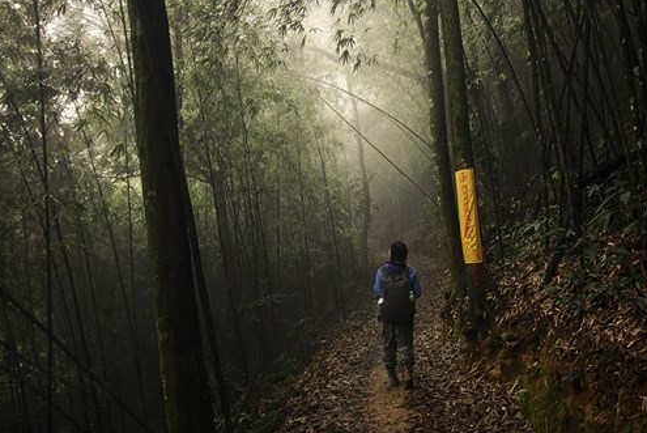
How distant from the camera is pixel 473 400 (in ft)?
13.3

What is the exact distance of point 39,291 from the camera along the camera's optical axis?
1023 centimetres

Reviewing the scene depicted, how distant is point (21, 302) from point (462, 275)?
9223mm

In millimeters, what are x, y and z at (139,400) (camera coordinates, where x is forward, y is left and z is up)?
(12835, 5298, -5316)

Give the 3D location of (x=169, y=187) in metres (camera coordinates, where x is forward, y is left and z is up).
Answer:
(3.30, 1.13, 0.21)

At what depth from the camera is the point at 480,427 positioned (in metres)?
3.57

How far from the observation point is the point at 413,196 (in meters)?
22.9

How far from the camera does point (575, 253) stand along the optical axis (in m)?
3.72

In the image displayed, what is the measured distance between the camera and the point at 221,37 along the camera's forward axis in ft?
18.8

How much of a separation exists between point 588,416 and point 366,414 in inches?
85.4

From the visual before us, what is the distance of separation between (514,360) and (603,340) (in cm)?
124

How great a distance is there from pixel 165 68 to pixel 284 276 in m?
10.5

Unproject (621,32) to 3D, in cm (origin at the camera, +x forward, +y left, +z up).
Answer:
(269, -182, 112)

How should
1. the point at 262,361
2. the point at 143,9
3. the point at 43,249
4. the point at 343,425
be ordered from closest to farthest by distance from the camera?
the point at 143,9
the point at 343,425
the point at 43,249
the point at 262,361

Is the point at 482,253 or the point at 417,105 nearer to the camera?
the point at 482,253

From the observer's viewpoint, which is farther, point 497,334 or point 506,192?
point 506,192

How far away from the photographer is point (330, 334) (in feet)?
34.2

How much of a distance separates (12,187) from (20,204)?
289 cm

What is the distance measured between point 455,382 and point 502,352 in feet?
2.33

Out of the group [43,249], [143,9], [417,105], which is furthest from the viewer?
[417,105]

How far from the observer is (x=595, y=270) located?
11.4ft

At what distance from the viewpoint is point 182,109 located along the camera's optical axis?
30.6 ft
